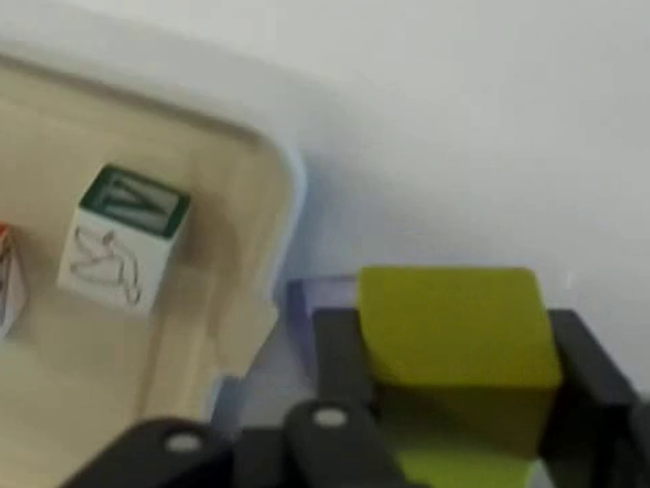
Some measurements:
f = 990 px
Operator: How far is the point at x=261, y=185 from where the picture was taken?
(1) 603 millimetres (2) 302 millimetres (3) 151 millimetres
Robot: (2)
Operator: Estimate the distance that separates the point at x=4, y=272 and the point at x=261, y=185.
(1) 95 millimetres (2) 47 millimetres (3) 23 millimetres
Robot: (1)
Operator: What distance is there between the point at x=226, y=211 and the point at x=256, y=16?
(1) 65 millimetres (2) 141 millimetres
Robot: (1)
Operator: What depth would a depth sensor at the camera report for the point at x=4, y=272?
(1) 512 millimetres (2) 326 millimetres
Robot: (2)
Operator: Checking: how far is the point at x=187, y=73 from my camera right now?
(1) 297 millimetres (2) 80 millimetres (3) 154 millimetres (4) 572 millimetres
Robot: (1)
